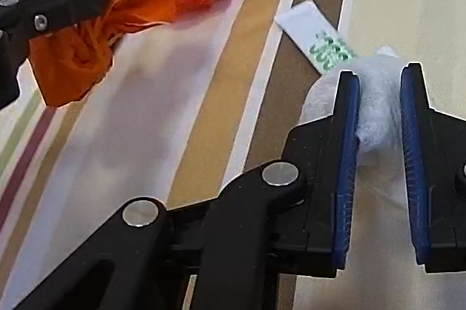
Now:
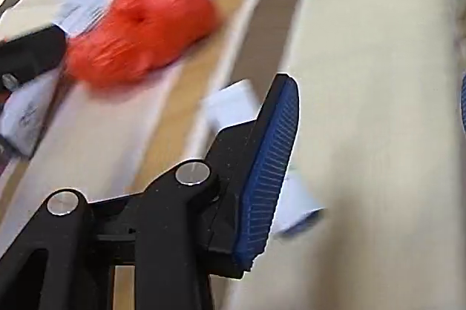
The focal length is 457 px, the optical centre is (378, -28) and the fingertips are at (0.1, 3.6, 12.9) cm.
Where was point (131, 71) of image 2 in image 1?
out of view
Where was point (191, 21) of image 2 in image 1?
out of view
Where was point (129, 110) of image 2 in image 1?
[197, 33]
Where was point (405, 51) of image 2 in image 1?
out of view
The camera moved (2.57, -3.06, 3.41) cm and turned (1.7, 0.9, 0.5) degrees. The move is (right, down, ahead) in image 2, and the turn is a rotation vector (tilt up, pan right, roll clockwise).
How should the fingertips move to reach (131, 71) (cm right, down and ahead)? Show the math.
Match in image 1: out of view, so can't triangulate
Estimated depth ≈ 20.9 cm
Right of the camera ≈ -12.9 cm
Down from the camera ≈ 5.2 cm
From the fingertips = (right, down, depth) - fingertips = (-12.9, 5.2, 20.9) - (0.1, 3.6, 12.9) = (-13.0, 1.6, 8.0) cm
Would the fingertips close on that exact spot? no
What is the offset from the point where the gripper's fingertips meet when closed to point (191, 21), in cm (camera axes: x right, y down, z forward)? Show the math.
Match in image 1: out of view, so can't triangulate
Estimated depth ≈ 23.0 cm
Right of the camera ≈ -10.1 cm
Down from the camera ≈ 2.6 cm
From the fingertips = (right, down, depth) - fingertips = (-10.1, 2.6, 23.0) - (0.1, 3.6, 12.9) = (-10.2, -1.0, 10.1) cm
Would the fingertips close on that exact spot? no
